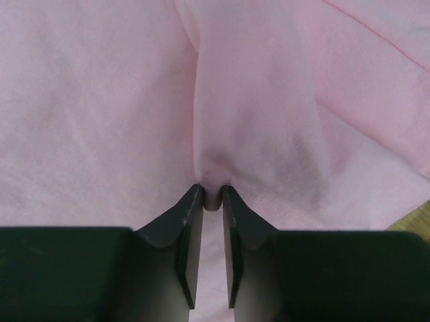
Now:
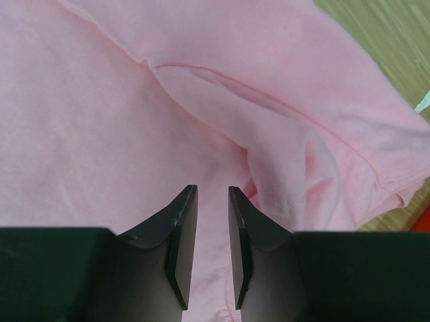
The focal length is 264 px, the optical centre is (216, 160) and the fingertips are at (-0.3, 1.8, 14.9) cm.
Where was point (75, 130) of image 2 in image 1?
[82, 47]
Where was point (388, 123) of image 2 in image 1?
out of view
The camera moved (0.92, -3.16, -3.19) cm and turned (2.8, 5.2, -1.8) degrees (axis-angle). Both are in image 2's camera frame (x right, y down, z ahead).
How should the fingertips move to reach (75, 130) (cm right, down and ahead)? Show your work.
Same point in image 1: (82, 47)
Lens distortion: small
With the camera's turn undone = (82, 47) rotated by (-2.8, -5.2, 1.8) degrees = (57, 52)
Shift in y = 52 - 130 = -78 px
Pixels from centre = 52 - 160 = -108 px
Depth = (focal length × move down - pixels from centre × move ahead) / shift = (264 × (-3.16) - (-108) × (-3.19)) / (-78) = (-834.24 - 344.52) / (-78) = -1178.76 / (-78) = 15.1 cm
Right of the camera = (x - centre x) × depth / focal length = (75 - 216) × 15.1 / 264 = -8.1 cm
Down from the camera = (y - centre y) × depth / focal length = (130 - 160) × 15.1 / 264 = -1.7 cm
From the fingertips = (right, down, depth) - fingertips = (-8.1, -1.7, 15.1) - (-0.3, 1.8, 14.9) = (-7.8, -3.5, 0.2) cm
Between the fingers? no
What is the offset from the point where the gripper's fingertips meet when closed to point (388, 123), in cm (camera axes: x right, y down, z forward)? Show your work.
Same point in image 1: out of view, so can't triangulate
Depth by eye ≈ 20.2 cm
Right of the camera ≈ 13.3 cm
Down from the camera ≈ -2.9 cm
From the fingertips = (right, down, depth) - fingertips = (13.3, -2.9, 20.2) - (-0.3, 1.8, 14.9) = (13.6, -4.7, 5.3) cm
Between the fingers? no
